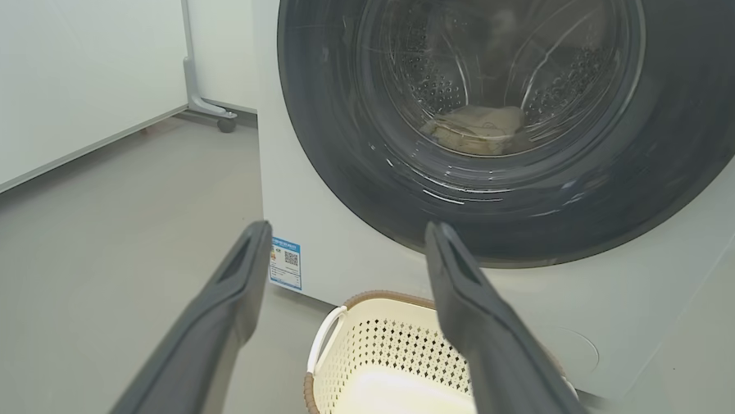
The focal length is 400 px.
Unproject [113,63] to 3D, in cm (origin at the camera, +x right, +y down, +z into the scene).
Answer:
(-77.5, -43.5, 114.2)

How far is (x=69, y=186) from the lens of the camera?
3.519ft

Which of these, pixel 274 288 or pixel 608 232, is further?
pixel 274 288

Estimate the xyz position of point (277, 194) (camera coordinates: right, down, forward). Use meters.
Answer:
(-0.147, -0.020, 0.647)

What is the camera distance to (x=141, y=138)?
1.358 meters

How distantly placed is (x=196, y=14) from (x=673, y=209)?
1524 millimetres

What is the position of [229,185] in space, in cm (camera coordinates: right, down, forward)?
(-39.1, -6.0, 111.9)

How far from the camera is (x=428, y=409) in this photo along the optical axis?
0.610 meters

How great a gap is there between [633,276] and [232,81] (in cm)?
141.0

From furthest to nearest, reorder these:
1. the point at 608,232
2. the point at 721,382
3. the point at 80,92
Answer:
the point at 80,92, the point at 721,382, the point at 608,232

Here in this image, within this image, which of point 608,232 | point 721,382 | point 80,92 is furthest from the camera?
point 80,92

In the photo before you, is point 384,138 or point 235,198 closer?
point 384,138

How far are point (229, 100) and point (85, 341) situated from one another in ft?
3.589

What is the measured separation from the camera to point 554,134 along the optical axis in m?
0.500

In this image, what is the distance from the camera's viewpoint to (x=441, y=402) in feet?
2.034

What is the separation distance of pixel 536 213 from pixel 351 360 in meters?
0.349

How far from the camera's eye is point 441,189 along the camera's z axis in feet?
1.745

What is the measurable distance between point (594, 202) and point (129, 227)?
3.127ft

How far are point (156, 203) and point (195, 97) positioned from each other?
2.224 feet

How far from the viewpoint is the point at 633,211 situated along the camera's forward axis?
42.8cm

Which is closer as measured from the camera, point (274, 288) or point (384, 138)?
point (384, 138)

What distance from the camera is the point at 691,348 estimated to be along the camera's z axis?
2.475ft

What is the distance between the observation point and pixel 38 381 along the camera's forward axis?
600 mm
